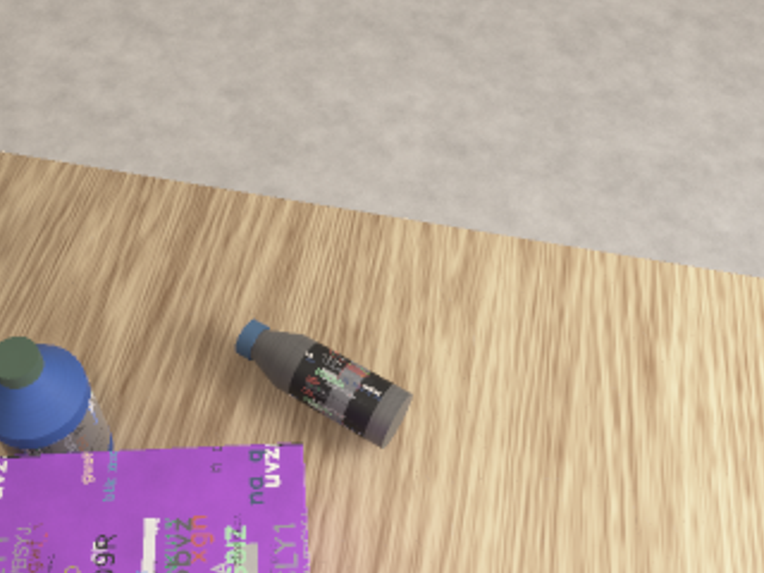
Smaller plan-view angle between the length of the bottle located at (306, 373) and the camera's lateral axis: 29°
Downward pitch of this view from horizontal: 55°
